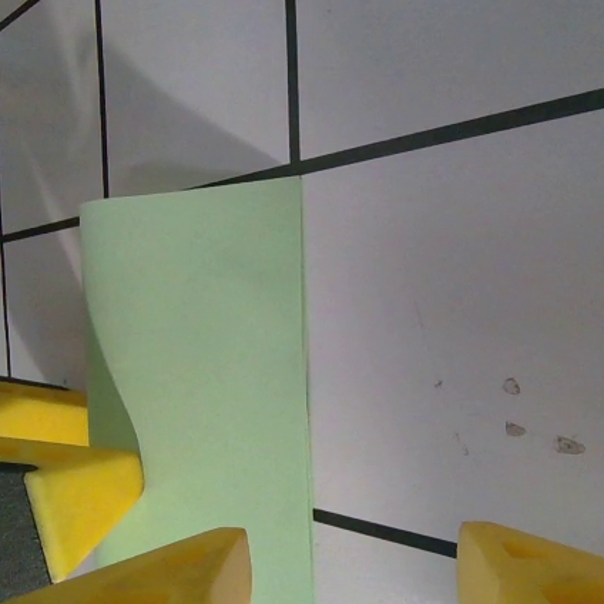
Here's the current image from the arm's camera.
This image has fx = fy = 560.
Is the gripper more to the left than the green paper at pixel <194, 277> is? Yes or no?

No

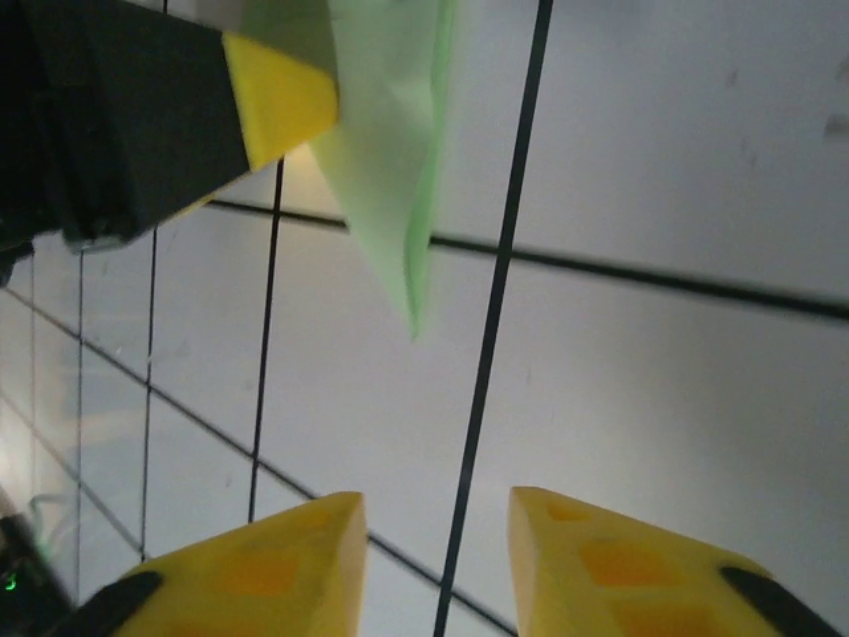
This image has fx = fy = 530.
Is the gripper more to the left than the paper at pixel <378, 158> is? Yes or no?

No

